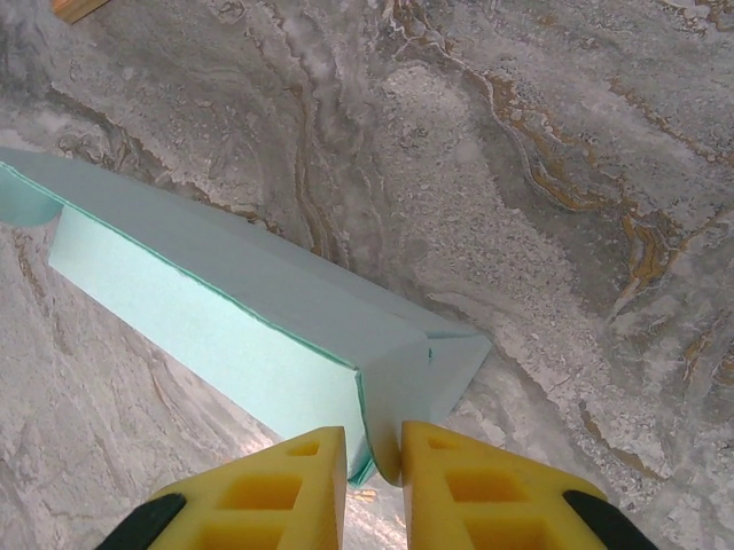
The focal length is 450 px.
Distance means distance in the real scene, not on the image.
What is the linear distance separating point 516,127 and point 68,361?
0.320 metres

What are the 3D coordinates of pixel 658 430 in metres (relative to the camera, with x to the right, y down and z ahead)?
(0.116, 0.062, 0.177)

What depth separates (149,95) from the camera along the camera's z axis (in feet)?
1.034

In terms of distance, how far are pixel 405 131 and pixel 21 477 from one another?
0.341 m

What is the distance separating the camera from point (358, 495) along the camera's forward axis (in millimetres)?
217

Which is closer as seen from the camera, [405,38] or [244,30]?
[405,38]

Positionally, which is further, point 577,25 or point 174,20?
point 174,20

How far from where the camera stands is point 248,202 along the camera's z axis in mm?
269

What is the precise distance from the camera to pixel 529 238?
20.6 centimetres

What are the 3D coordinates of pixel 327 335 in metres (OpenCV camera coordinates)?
(-0.009, 0.014, 0.103)

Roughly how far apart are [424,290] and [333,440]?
0.144 metres

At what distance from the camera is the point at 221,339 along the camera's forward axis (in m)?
0.135

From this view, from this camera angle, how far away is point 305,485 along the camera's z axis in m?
0.067

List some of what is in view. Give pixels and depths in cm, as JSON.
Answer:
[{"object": "paper box", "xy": [229, 327], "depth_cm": 13.2}]

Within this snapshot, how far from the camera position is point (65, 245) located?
16.7 cm

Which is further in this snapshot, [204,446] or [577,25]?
[204,446]

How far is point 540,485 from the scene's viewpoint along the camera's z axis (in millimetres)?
65

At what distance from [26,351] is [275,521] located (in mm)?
353
